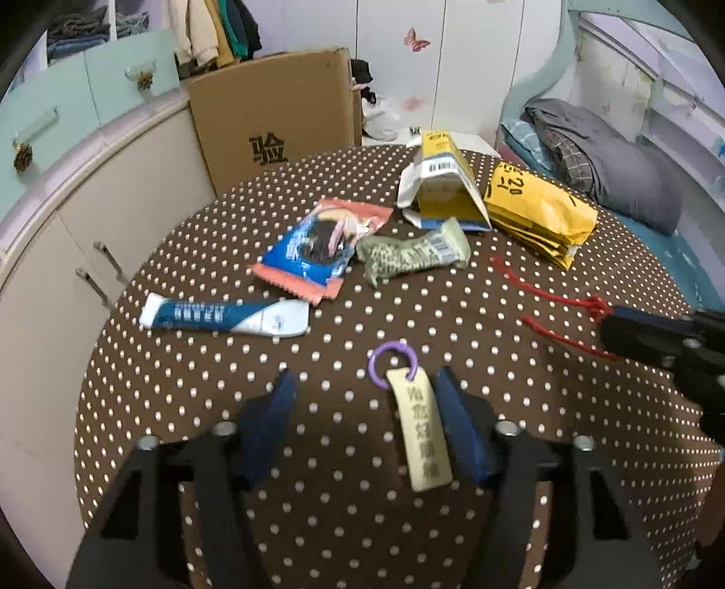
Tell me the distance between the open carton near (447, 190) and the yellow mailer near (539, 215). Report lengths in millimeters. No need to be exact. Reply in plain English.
distance from the open carton near (447, 190) to the yellow mailer near (539, 215) is roughly 71 mm
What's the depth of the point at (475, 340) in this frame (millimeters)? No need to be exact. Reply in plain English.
The point at (475, 340) appears at a camera distance of 140 mm.
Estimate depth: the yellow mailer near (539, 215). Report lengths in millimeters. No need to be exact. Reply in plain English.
The distance from the camera to the yellow mailer near (539, 215) is 163 mm.
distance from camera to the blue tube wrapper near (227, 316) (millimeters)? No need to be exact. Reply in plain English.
The camera's distance to the blue tube wrapper near (227, 316) comes out to 134 mm.
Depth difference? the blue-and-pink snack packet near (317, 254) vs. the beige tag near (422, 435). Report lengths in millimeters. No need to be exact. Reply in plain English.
The additional distance from the camera to the blue-and-pink snack packet near (317, 254), beyond the beige tag near (422, 435), is 55 mm.
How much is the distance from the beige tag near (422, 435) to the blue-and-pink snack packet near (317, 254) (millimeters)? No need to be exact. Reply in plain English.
In the real scene, the beige tag near (422, 435) and the blue-and-pink snack packet near (317, 254) are separated by 111 mm, point to point.
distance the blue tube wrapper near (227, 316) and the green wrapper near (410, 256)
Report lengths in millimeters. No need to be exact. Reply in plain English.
The green wrapper near (410, 256) lies at a distance from the blue tube wrapper near (227, 316) of about 110 mm.
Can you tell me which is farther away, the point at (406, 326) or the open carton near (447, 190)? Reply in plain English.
Given the point at (406, 326) and the open carton near (447, 190), the farther one from the lens is the open carton near (447, 190).
